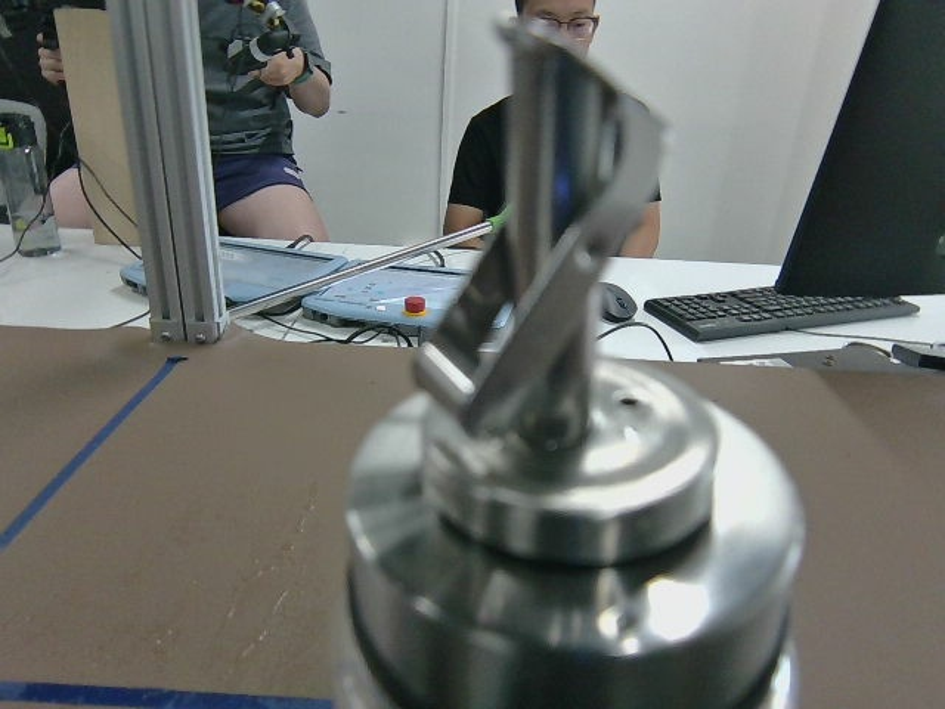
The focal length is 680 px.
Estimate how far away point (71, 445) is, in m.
0.50
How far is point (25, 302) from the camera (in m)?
1.00
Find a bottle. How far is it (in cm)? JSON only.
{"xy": [24, 180], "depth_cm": 113.7}
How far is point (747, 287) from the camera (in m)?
1.20
